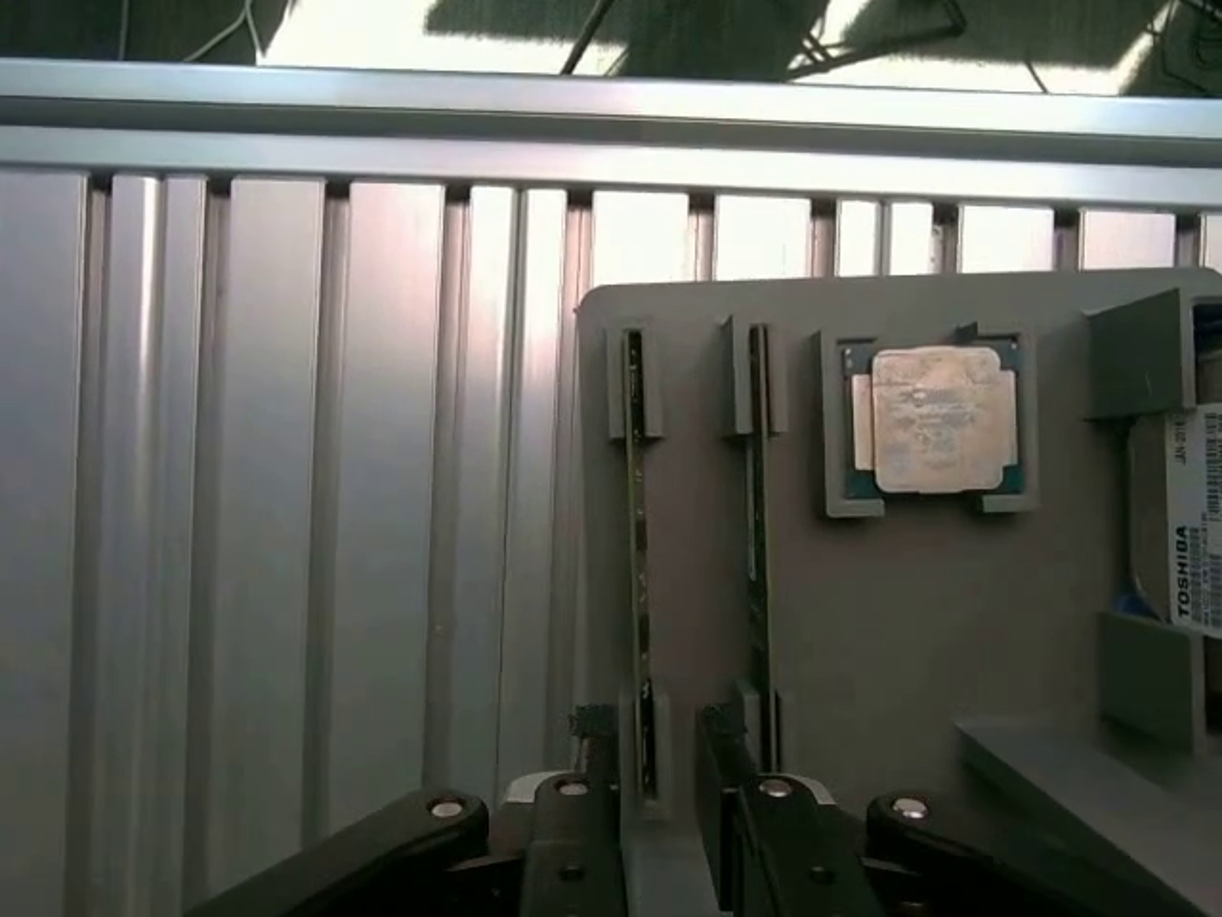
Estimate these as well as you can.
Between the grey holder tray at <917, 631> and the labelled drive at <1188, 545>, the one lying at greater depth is the grey holder tray.
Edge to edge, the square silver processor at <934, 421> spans 1.7 inches.
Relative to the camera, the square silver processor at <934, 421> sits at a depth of 8.8 inches.
